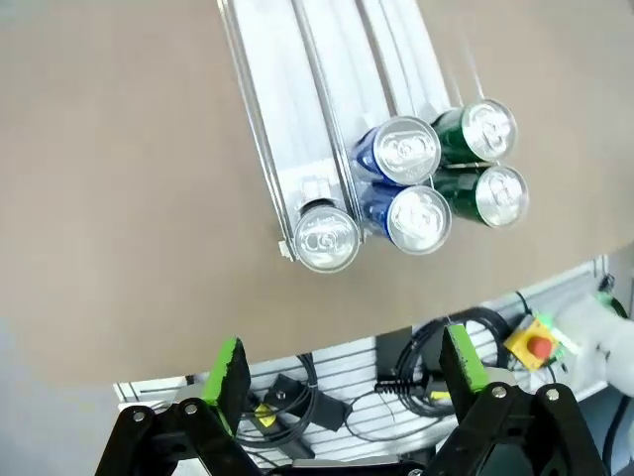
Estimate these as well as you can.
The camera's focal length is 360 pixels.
Q1. What is the direct line distance between the surface at (169,306) and the surface at (322,251)? Use inches. Reply in plain English.
A1. Straight line: 9.6 inches.

Q2. camera to the surface at (322,251) distance pls
Use inches. Reply in plain English.
A2. Maybe 11.1 inches.

Q3. closer to camera: the surface at (426,76) or the surface at (326,396)? Reply in plain English.
A3. the surface at (426,76)

Q4. In terms of depth, which comes first from the camera: the surface at (281,243) or the surface at (380,193)? Reply in plain English.
A4. The surface at (380,193) is nearer the lens.

Q5. Distance of the surface at (330,237) from the lens? Use inches. Reply in plain English.
A5. The camera is 11.0 inches from the surface at (330,237).

Q6. How far does the surface at (169,306) lie from the point of view of this shot? Use inches. Reply in plain English.
A6. It's roughly 16.5 inches from the lens.

